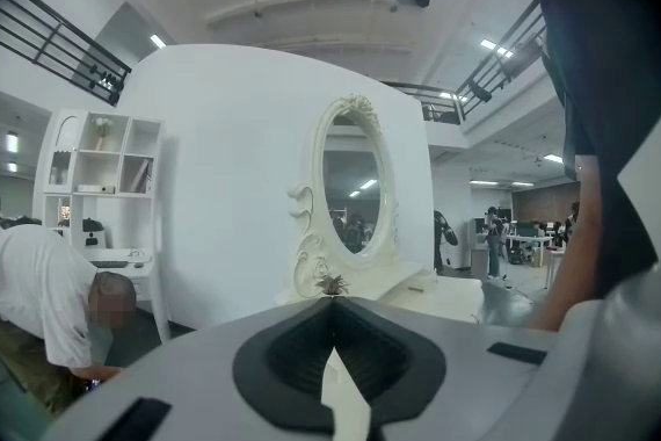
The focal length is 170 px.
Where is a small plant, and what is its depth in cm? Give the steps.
Location: (333, 286)
Opposite edges: (316, 285), (348, 285)
Size in the image = 348 - 316 = 32 px
True size ≈ 8.7 cm
Depth = focal length · true size / size in the image = 170 · 8.7 / 32 = 46.2 cm
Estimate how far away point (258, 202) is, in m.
1.290
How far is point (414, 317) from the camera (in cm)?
7.1
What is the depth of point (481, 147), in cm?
269.8
